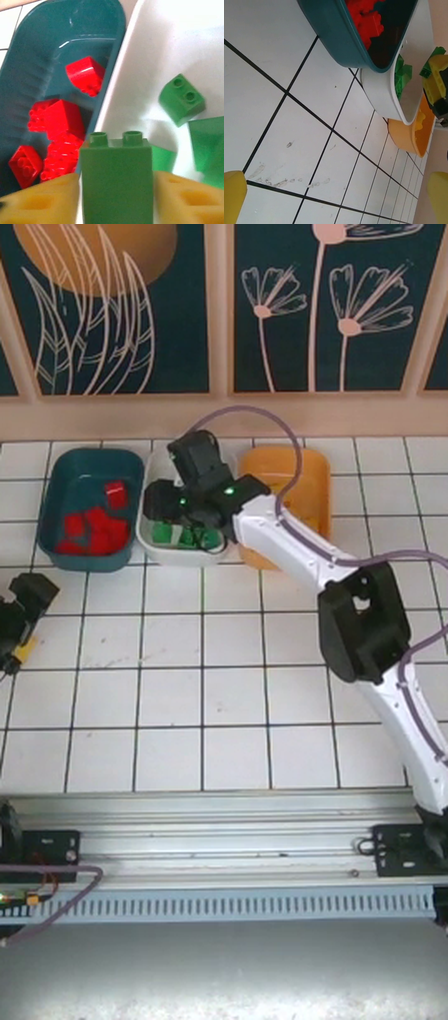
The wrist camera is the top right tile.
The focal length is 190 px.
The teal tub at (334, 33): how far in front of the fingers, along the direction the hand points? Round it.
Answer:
16 cm ahead.
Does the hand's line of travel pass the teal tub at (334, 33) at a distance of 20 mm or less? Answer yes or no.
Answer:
No.
